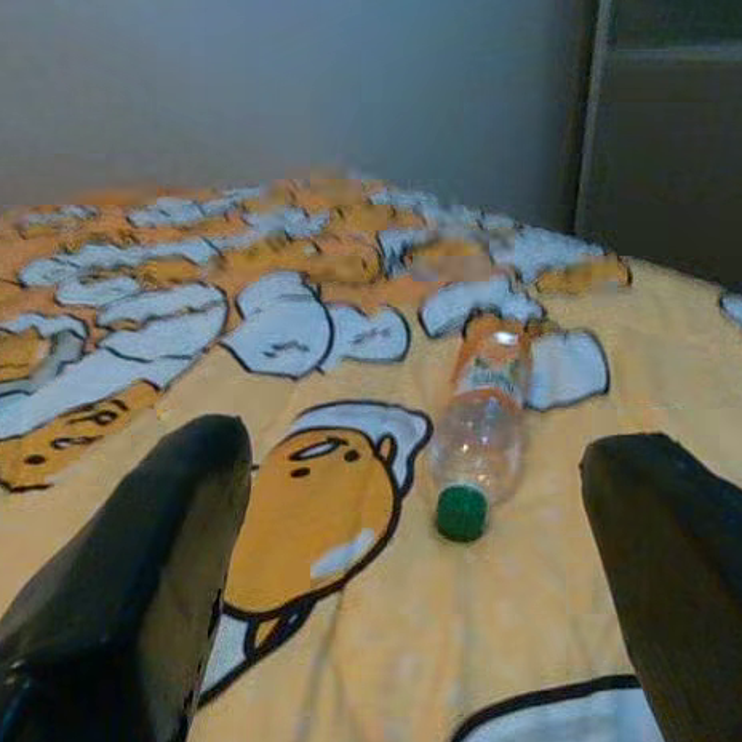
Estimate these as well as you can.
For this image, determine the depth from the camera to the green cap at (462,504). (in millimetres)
roughly 373 mm
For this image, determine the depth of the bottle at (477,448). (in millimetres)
roughly 428 mm
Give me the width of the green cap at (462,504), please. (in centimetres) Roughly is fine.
roughly 3 cm
